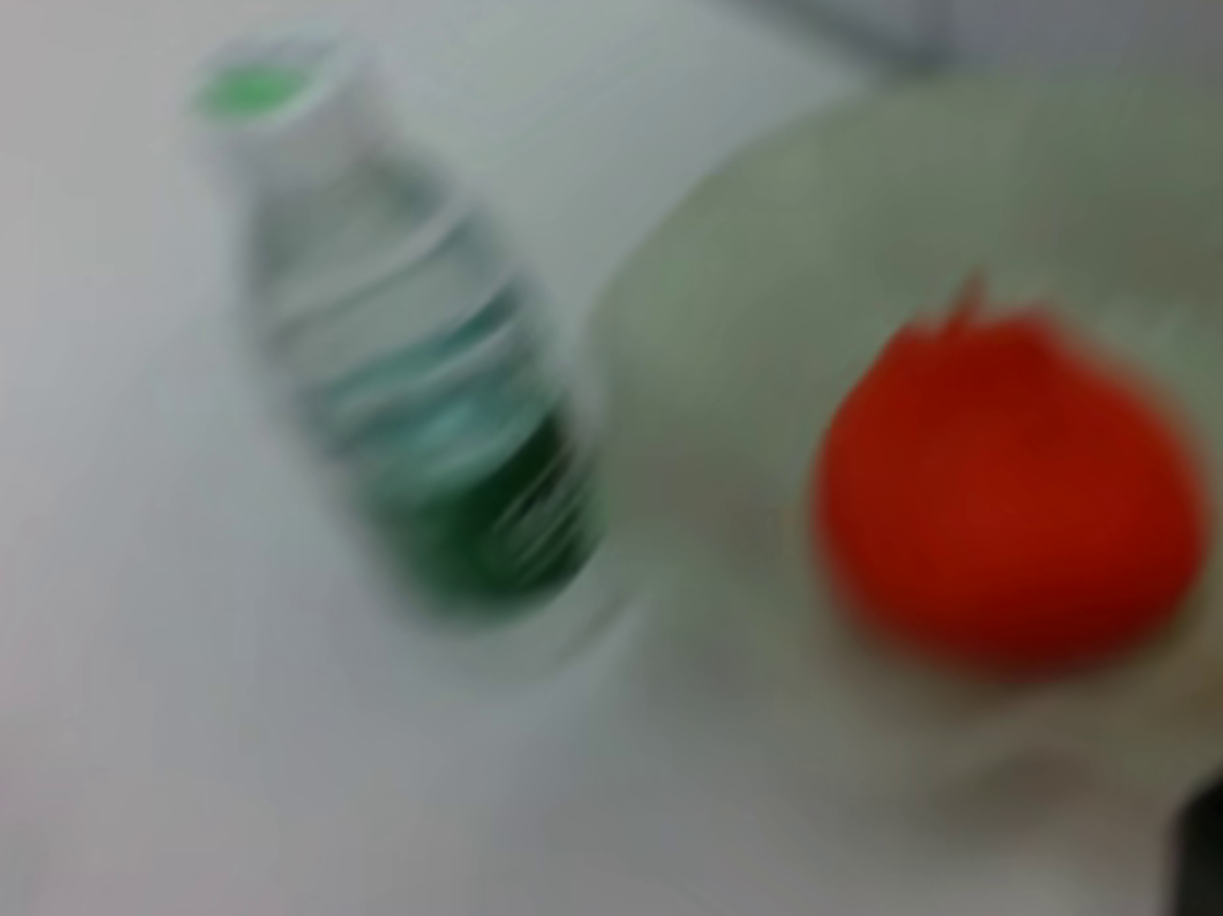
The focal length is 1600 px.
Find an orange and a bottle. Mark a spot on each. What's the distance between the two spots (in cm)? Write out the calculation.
Orange: pixel (1007, 491), depth ≈ 34.7 cm
Bottle: pixel (411, 385), depth ≈ 34.0 cm
Offset across the image ≈ 13.0 cm
Depth offset = 34.7 − 34.0 = 0.7 cm
Straight-line distance = √(offset across the image² + depth offset²) = √(13.0² + 0.7²) = 13.0 cm
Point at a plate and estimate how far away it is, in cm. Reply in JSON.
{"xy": [689, 276], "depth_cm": 40.8}
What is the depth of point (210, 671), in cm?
41.6
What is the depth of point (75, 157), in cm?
56.4
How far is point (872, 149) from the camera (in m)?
0.44
